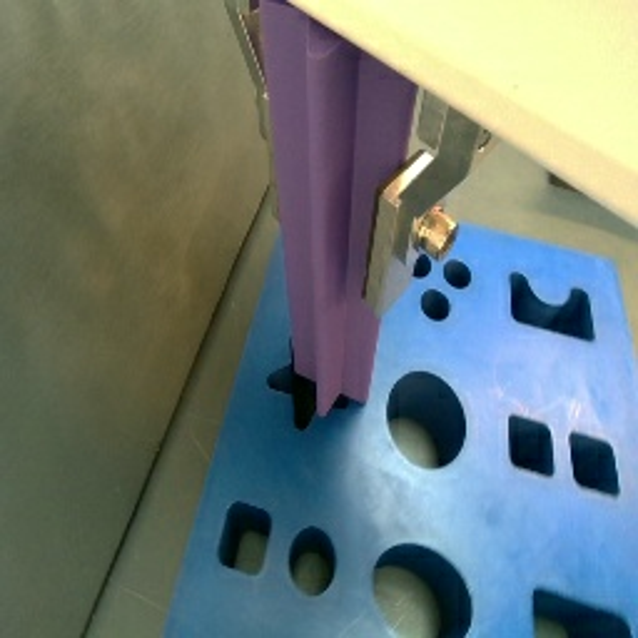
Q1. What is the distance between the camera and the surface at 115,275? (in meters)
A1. 0.243 m

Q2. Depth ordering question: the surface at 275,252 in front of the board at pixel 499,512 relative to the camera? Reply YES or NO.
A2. NO

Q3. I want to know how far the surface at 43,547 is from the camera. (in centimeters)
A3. 20.0 cm

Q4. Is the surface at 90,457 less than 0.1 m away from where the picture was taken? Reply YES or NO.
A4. NO

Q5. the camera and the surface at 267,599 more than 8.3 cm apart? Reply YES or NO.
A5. YES

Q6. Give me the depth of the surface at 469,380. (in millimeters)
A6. 225 mm

